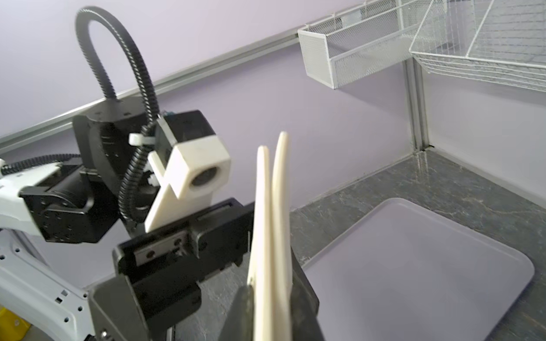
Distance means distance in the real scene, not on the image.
Give an estimate of the distance between point x=76, y=315 and point x=537, y=195.
Answer:
~0.80m
Depth to point x=459, y=108, please.
Answer:
~0.68m
Can you estimate how far point x=338, y=112 is from point x=373, y=299?
Answer:
~0.43m
Where along the depth axis is point x=373, y=299, counting from the camera?
Answer:
~0.51m
Which is further into the scene, point x=76, y=315 or point x=537, y=195?
Answer:
point x=537, y=195
